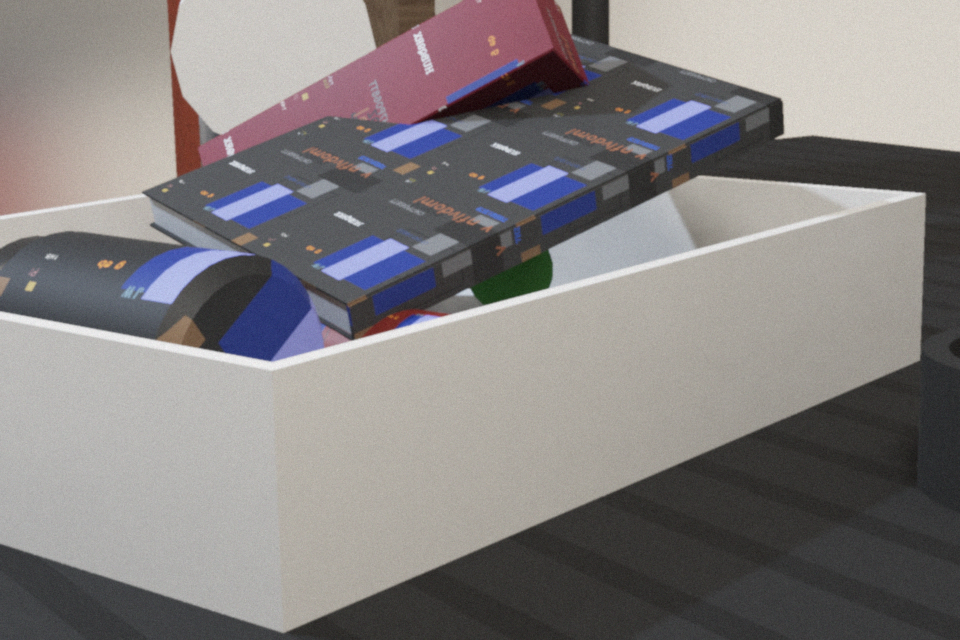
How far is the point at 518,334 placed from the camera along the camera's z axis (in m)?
0.568

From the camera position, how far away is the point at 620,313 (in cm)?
61.1

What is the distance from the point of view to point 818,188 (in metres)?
0.812

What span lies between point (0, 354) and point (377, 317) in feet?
0.465

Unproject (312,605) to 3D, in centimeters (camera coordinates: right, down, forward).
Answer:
(-4.7, 8.1, 50.7)

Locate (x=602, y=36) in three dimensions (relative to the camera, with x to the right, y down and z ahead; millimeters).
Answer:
(70, -162, 1026)

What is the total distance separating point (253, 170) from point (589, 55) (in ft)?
0.553

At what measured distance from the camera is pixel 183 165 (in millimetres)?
3138

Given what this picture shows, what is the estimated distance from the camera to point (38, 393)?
551 mm

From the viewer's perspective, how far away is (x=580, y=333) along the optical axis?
1.950ft

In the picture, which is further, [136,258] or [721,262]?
[721,262]

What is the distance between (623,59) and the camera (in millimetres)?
806

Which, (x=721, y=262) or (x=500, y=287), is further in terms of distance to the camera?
(x=500, y=287)

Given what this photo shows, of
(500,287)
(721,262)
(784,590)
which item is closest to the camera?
(784,590)

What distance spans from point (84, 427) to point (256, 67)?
464 millimetres

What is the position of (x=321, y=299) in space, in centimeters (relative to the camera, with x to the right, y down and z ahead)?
(-5.8, -0.7, 65.6)

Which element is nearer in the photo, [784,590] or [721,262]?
[784,590]

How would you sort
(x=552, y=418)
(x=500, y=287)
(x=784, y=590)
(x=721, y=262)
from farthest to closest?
(x=500, y=287), (x=721, y=262), (x=552, y=418), (x=784, y=590)

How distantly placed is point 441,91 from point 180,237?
0.420 ft

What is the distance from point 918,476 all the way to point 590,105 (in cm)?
23.0

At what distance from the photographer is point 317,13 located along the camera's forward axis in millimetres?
971

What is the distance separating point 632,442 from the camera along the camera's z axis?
24.67 inches

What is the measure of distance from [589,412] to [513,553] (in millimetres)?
66
